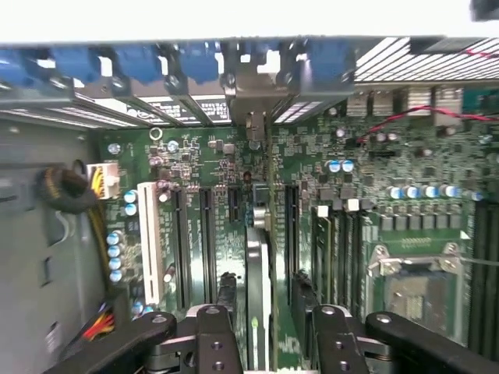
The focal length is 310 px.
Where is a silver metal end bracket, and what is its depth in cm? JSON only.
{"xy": [251, 97], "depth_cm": 11.7}
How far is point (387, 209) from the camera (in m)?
0.228
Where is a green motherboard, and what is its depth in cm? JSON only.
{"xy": [195, 195], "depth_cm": 22.3}
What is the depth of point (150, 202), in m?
0.209
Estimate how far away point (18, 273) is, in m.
0.147
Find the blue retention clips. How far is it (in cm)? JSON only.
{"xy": [198, 62], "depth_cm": 9.9}
